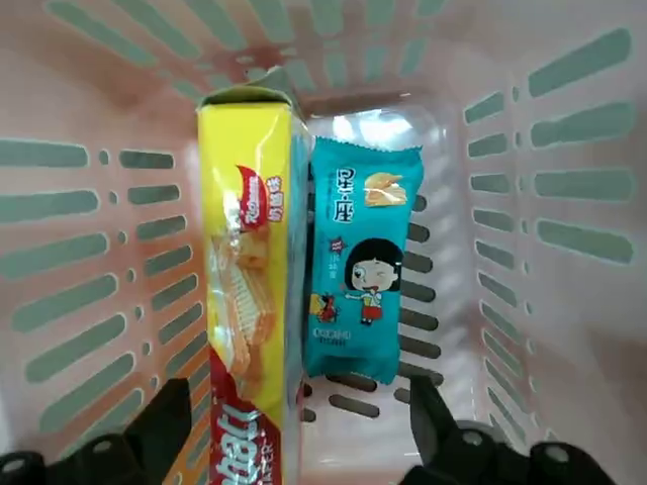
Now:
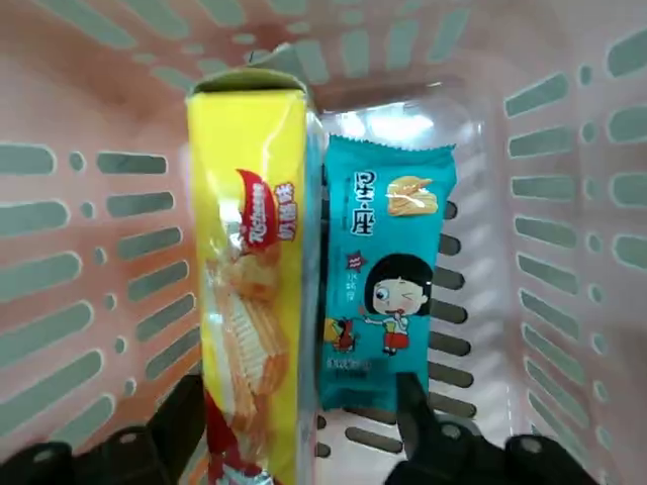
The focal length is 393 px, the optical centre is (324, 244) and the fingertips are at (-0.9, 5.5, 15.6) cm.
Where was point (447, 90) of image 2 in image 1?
[417, 99]
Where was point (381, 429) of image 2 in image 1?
[360, 396]
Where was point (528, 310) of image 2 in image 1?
[483, 288]
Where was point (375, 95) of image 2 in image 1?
[355, 103]
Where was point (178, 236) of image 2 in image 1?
[183, 224]
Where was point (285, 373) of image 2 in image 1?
[274, 328]
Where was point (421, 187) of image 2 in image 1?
[393, 182]
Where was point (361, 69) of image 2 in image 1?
[341, 82]
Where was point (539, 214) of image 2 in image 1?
[489, 205]
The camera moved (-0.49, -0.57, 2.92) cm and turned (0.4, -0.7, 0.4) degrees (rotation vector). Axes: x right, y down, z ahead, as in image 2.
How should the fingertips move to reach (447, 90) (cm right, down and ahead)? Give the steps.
Match in image 1: (417, 99)
Lens distortion: small
Without the rotation = (417, 99) rotated by (-0.4, 0.7, -0.4) degrees = (421, 101)
Shift in x = 421 - 447 = -26 px
Pixels from centre = 421 - 324 = 97 px
Depth = (focal length * move right - pixels from centre * move ahead) / shift = (393 * (-0.49) - 97 * 2.92) / (-26) = (-192.57 - 283.24) / (-26) = -475.81 / (-26) = 18.3 cm
Right of the camera = (x - centre x) * depth / focal length = (447 - 324) * 18.3 / 393 = 5.7 cm
Down from the camera = (y - centre y) * depth / focal length = (90 - 244) * 18.3 / 393 = -7.2 cm
Offset = (right, down, depth) - fingertips = (5.7, -7.2, 18.3) - (-0.9, 5.5, 15.6) = (6.6, -12.7, 2.7) cm
Between the fingers? no
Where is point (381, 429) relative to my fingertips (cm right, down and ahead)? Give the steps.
Match in image 1: (360, 396)
Lens distortion: small
Without the rotation = (360, 396) rotated by (-0.4, 0.7, -0.4) degrees = (366, 399)
Shift in y = 399 - 429 = -30 px
Pixels from centre = 399 - 244 = 155 px
Depth = (focal length * move down - pixels from centre * move ahead) / shift = (393 * (-0.57) - 155 * 2.92) / (-30) = (-224.01 - 452.6) / (-30) = -676.61 / (-30) = 22.6 cm
Right of the camera ≈ 3.3 cm
Down from the camera ≈ 10.8 cm
Offset = (right, down, depth) - fingertips = (3.3, 10.8, 22.6) - (-0.9, 5.5, 15.6) = (4.2, 5.3, 7.0) cm
Between the fingers? no
